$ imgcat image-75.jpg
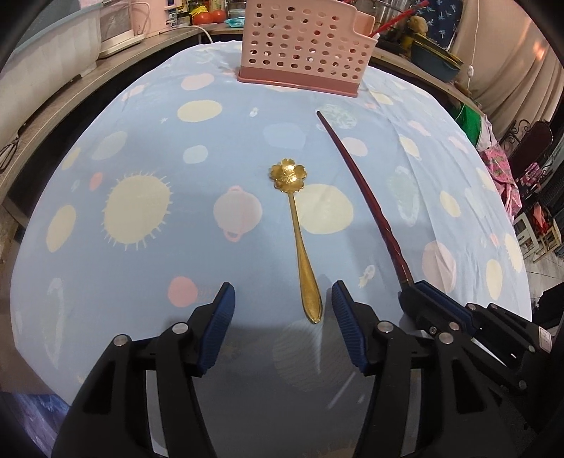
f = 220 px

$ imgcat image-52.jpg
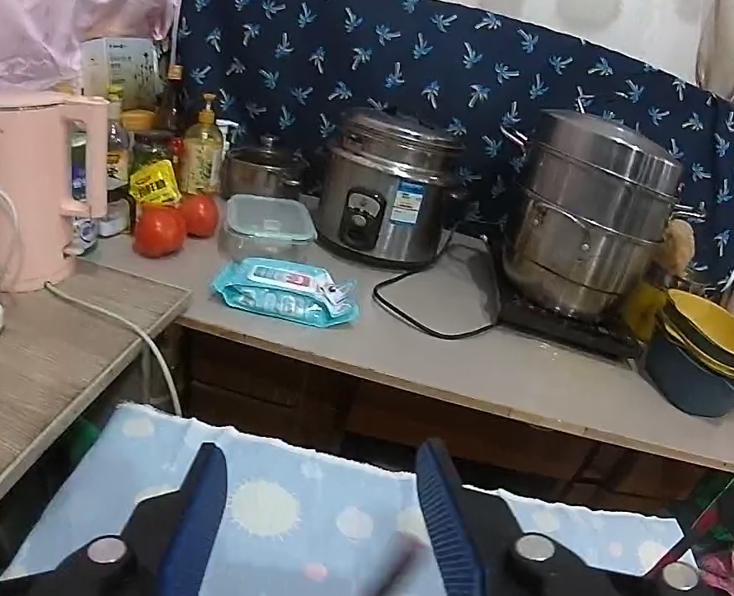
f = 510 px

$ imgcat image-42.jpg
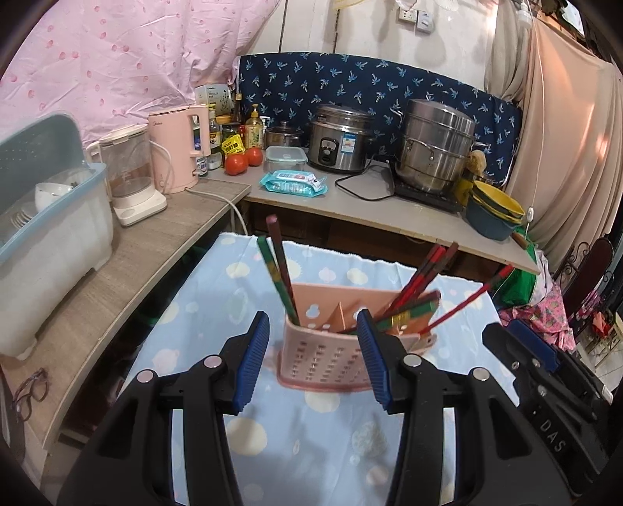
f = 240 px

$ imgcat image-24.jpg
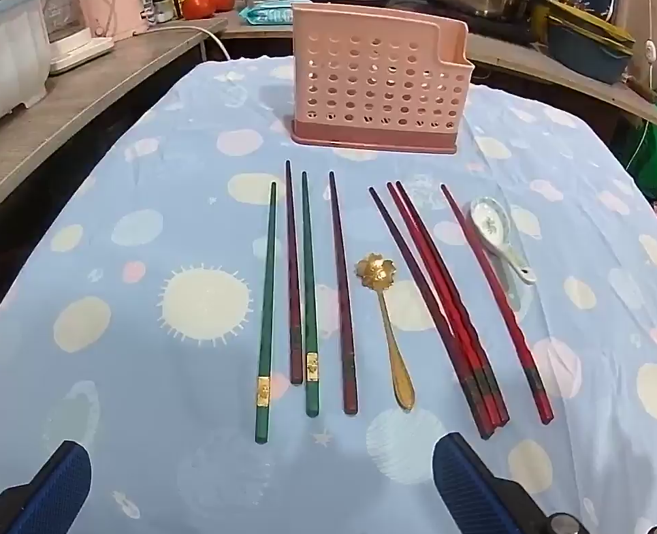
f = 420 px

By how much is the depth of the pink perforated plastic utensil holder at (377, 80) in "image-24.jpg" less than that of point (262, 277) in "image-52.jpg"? 31.2 cm
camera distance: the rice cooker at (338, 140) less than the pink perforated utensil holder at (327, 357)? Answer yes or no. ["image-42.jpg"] no
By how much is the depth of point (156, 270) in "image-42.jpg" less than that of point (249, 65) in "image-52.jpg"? 71.5 cm
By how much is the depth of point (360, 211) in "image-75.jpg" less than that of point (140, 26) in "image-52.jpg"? 78.9 cm
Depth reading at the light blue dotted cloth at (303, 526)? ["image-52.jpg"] 41.1 cm
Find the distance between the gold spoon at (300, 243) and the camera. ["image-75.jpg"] 14.3 cm
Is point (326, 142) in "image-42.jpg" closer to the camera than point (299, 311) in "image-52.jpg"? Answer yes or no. no
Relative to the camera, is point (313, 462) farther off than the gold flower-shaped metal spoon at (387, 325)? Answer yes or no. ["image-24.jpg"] no
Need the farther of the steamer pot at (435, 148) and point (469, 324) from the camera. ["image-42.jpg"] the steamer pot at (435, 148)
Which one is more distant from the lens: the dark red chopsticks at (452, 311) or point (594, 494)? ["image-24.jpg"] the dark red chopsticks at (452, 311)
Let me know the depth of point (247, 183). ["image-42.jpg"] 74.1 cm
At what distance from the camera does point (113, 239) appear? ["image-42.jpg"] 40.2 cm
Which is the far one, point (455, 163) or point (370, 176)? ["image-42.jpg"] point (370, 176)
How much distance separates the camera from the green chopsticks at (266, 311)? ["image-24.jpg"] 27.7 cm
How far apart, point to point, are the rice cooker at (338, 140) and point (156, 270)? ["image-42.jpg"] 72.8 cm
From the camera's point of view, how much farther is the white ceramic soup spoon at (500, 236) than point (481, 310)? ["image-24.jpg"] 5.9 cm
